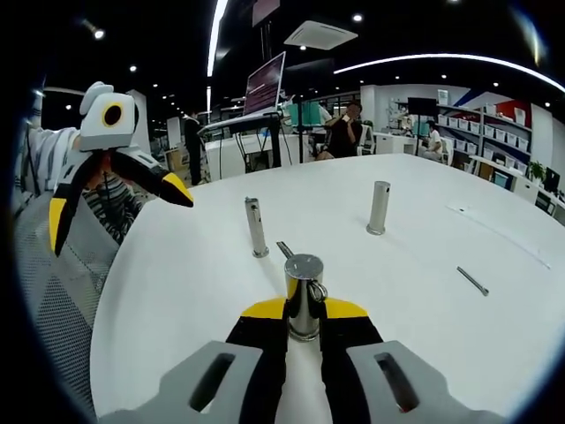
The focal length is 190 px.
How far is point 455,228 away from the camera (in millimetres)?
212

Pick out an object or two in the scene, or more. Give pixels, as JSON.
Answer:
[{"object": "loose cotter pin", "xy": [473, 281]}]

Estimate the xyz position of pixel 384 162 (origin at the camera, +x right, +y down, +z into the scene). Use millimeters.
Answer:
(325, -193, 606)

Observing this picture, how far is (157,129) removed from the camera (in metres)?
3.825

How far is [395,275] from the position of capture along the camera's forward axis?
15.6 cm

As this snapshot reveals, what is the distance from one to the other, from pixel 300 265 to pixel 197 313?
0.356ft

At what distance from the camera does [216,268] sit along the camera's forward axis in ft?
0.595

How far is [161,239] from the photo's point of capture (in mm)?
231

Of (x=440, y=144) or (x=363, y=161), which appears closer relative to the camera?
(x=363, y=161)

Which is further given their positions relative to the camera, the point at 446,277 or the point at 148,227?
the point at 148,227

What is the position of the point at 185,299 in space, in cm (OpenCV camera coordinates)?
(-10.1, 7.7, 14.0)

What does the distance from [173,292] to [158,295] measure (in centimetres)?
1.9

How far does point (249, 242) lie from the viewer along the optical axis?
222mm

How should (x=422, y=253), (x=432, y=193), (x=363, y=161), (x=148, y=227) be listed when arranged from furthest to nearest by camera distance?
(x=363, y=161) > (x=432, y=193) > (x=148, y=227) > (x=422, y=253)

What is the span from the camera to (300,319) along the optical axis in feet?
0.334

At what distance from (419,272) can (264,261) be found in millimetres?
162

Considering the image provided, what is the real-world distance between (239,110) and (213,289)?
5.661 m

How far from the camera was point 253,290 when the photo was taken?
6.09 inches
